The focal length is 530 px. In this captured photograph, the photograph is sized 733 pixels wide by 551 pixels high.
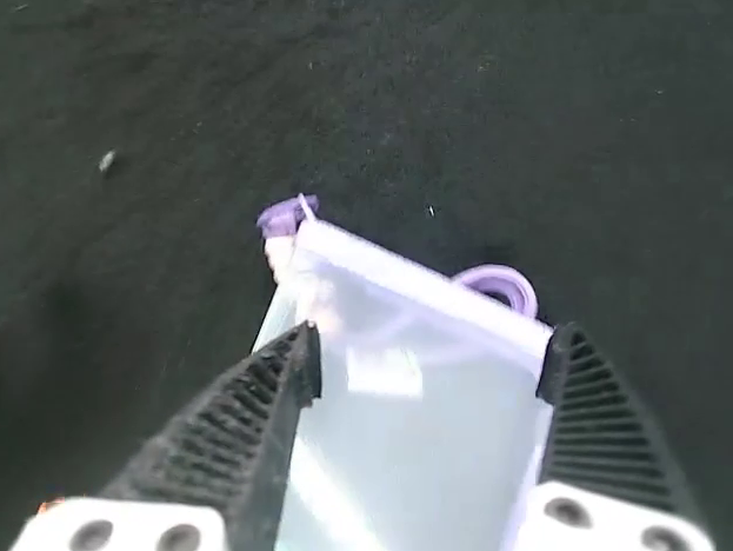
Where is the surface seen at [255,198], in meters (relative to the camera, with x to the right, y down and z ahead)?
(-0.046, -0.032, 0.223)

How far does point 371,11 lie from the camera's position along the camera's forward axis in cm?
24.0

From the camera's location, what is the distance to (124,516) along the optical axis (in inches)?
2.92

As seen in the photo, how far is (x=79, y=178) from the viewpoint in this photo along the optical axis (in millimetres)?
214

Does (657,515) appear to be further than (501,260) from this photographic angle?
No

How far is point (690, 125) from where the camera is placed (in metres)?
0.254

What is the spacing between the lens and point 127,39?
0.727 feet

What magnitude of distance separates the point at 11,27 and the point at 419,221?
0.602 ft

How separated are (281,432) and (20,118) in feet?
0.611

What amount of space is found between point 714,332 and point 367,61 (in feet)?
0.646

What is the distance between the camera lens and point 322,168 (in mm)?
228

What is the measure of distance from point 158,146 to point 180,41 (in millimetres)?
47

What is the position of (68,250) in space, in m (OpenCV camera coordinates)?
(-0.116, -0.010, 0.210)

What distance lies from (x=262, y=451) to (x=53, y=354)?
0.150 meters

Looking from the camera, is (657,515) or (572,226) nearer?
(657,515)

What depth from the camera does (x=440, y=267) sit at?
0.746 ft

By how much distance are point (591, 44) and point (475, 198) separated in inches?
3.84

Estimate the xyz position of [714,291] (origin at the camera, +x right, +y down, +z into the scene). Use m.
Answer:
(0.159, 0.007, 0.240)

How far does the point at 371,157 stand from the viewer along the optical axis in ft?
0.760

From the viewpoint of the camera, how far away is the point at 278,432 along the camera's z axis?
4.03 inches
